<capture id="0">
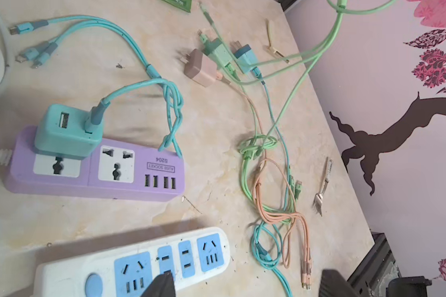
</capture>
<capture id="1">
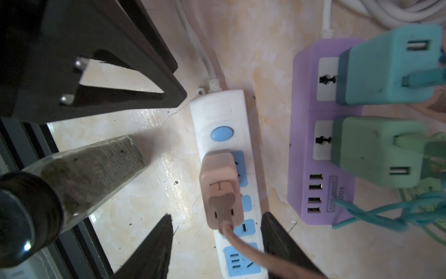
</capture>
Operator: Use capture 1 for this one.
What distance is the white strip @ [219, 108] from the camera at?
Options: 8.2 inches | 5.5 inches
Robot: 5.5 inches
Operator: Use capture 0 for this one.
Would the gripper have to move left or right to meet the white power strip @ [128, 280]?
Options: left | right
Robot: left
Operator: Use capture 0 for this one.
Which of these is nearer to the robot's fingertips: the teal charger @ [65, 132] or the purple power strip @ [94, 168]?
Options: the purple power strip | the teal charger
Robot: the teal charger
